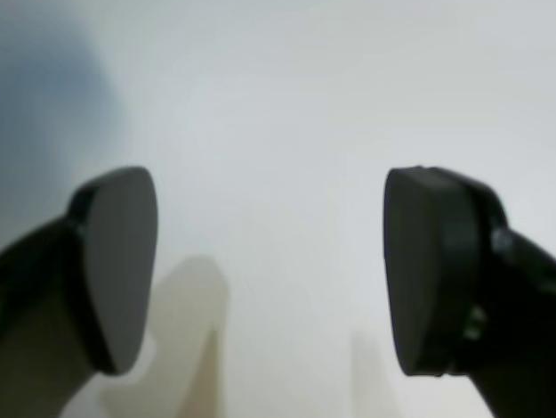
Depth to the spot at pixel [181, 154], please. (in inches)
About 8.6 in.

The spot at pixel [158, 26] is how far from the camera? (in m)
About 0.229 m.

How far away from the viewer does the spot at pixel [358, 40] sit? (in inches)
About 9.1 in.

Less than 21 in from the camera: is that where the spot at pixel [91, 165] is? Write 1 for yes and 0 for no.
1

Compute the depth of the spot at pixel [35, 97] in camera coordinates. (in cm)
About 22.1 cm.

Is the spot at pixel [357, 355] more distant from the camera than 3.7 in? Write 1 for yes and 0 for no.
1

